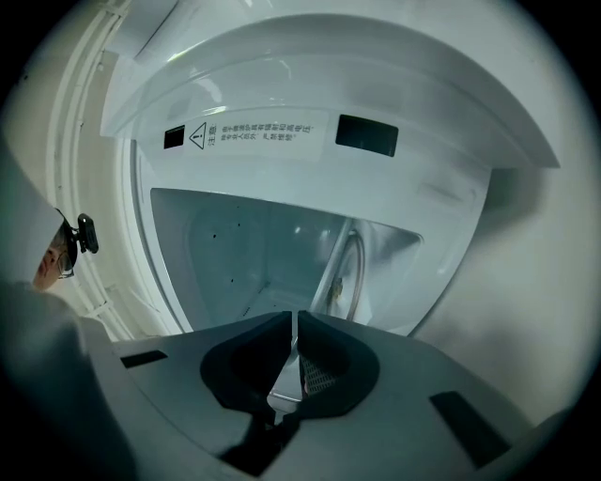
Query: From this vantage point, how far off is the surface at (297, 125) in inches?
Result: About 1.7 inches.
Query: From this vantage point, how far off is the surface at (252, 189) in inches?
Result: About 2.2 inches.
Query: From this vantage point, how far off is the surface at (238, 121) in inches?
Result: About 1.8 inches.
Query: From this vantage point, how far off is the surface at (235, 160) in inches?
Result: About 2.1 inches.
Query: From this vantage point, how far off is the surface at (189, 247) in inches?
Result: About 5.3 inches.
Query: From this vantage point, how far off is the surface at (393, 169) in inches?
Result: About 1.7 inches.
Query: Tell me the distance between the camera and the surface at (167, 239). Report lengths in inches.
Result: About 4.1 inches.
